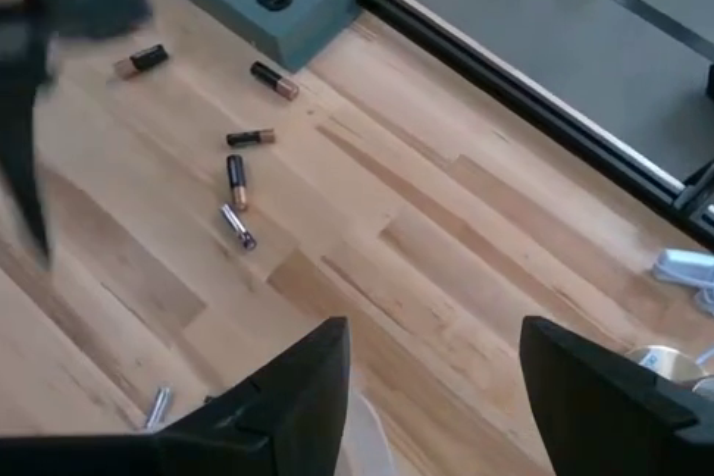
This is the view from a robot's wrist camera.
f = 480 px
Straight-line range from the fingertips to the copper-banded battery seen at <288, 90>: 39.5 centimeters.
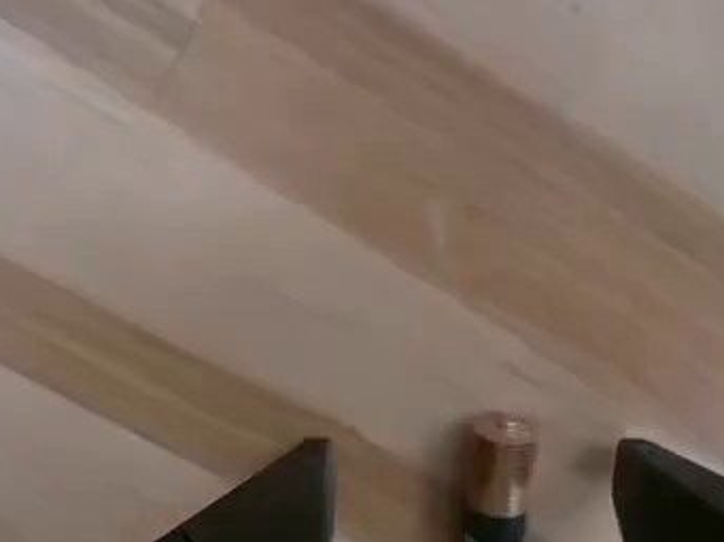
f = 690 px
Straight-line range from the fingertips to the small battery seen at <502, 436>: 0.6 centimeters.
